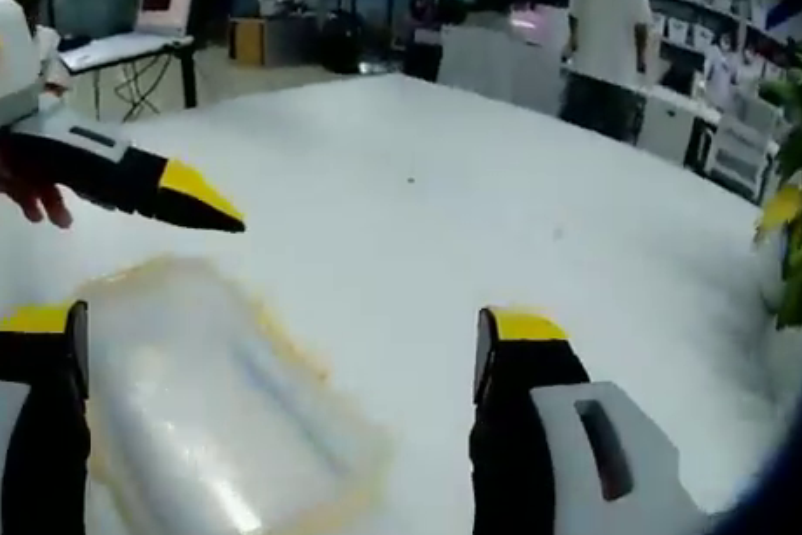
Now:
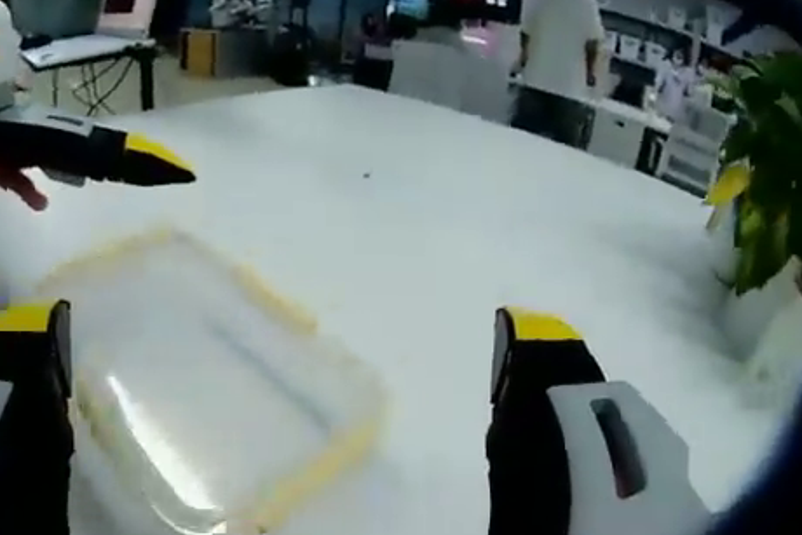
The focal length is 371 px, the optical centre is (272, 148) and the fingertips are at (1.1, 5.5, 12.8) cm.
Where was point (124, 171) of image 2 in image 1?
[158, 206]
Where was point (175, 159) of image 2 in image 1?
[214, 198]
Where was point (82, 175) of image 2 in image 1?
[110, 203]
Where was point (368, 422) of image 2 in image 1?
[380, 468]
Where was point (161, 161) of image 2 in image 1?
[199, 202]
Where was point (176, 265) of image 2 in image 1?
[202, 290]
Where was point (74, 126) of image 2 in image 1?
[102, 146]
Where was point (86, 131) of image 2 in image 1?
[116, 154]
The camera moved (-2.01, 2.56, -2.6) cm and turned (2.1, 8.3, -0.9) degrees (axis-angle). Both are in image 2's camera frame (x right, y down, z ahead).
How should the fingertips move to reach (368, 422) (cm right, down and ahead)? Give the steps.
In image 1: (380, 468)
Lens distortion: too large to triangulate
Depth ~ 16.7 cm
Right of the camera ~ 5.6 cm
Down from the camera ~ 16.0 cm
Offset = (right, down, depth) - fingertips = (5.6, 16.0, 16.7) - (1.1, 5.5, 12.8) = (4.5, 10.5, 3.9) cm
Would closing now pinch that exact spot? no
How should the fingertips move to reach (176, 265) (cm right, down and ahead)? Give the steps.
In image 1: (202, 290)
Lens distortion: small
Without the rotation = (202, 290) rotated by (-2.1, -8.3, 0.9) degrees = (140, 310)
Disparity in y = 310 - 265 = 45 px
Pixels from centre = 310 - 148 = 162 px
Depth = (focal length * move down - pixels from centre * move ahead) / disparity = (371 * 2.56 - 162 * (-2.6)) / 45 = (949.76 - (-421.2)) / 45 = 1370.96 / 45 = 30.5 cm
Right of the camera ~ -8.3 cm
Down from the camera ~ 10.2 cm
Offset = (right, down, depth) - fingertips = (-8.3, 10.2, 30.5) - (1.1, 5.5, 12.8) = (-9.4, 4.7, 17.7) cm
Would closing now pinch that exact spot? no
